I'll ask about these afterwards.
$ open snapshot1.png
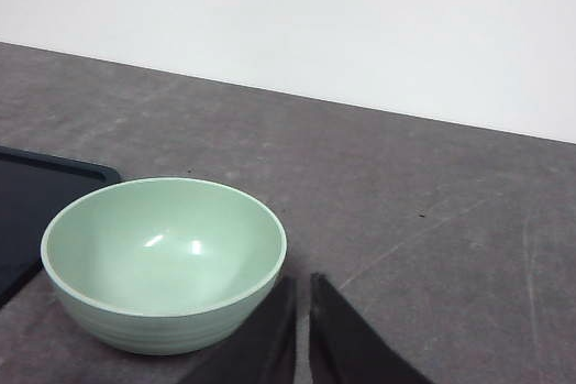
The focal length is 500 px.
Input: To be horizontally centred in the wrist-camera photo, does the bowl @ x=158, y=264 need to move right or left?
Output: right
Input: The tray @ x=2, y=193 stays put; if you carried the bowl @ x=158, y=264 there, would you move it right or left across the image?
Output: left
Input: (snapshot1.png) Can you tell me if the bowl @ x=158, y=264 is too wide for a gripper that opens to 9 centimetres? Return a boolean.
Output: true
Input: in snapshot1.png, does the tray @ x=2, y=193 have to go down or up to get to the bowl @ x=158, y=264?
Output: down
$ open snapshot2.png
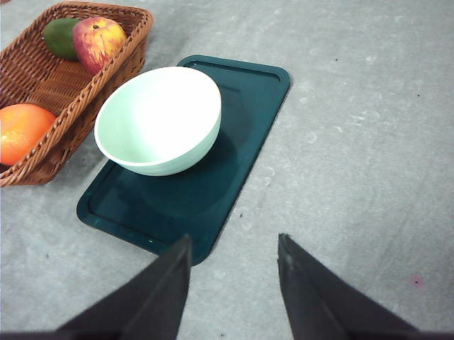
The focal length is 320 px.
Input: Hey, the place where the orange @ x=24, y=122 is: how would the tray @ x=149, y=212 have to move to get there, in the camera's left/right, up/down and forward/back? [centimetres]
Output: left: 14.0 centimetres, up: 9.6 centimetres, forward: 1.6 centimetres
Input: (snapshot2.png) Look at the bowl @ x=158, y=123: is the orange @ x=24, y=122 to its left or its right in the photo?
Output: left
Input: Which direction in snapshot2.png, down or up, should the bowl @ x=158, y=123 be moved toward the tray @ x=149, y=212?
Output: down
